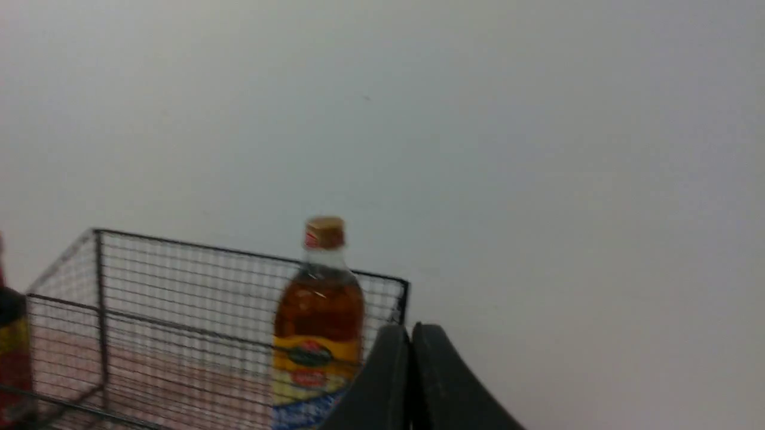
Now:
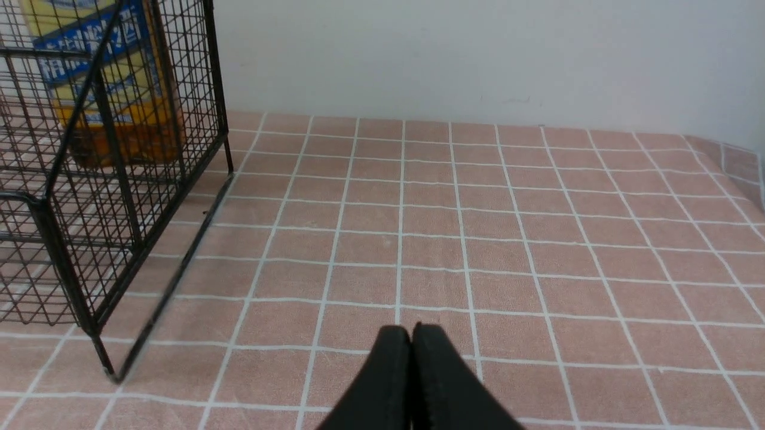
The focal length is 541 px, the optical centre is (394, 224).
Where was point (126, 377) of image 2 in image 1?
out of view
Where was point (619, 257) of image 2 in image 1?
out of view
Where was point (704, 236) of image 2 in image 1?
out of view
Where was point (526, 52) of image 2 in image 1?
[663, 413]
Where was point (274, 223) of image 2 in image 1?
out of view
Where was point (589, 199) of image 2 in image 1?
out of view
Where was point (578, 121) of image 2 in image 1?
out of view
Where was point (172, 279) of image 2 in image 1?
out of view
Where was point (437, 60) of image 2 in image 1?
[578, 406]
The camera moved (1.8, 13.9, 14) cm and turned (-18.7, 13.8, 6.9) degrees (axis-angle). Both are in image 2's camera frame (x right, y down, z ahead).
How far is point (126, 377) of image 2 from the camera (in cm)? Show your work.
Same point in image 1: out of view, so can't triangulate
Depth ≈ 30.0 cm
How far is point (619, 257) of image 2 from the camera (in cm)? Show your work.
Same point in image 1: out of view, so can't triangulate
Depth ≈ 41.9 cm
